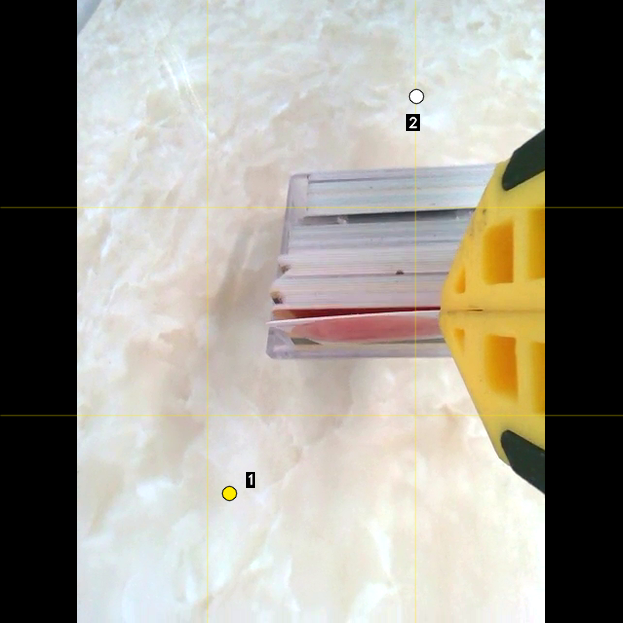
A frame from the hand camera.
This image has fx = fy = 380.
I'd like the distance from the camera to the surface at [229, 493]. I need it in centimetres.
roughly 17.2 centimetres
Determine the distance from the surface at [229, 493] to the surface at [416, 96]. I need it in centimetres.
roughly 27.5 centimetres
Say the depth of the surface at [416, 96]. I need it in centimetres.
roughly 26.7 centimetres
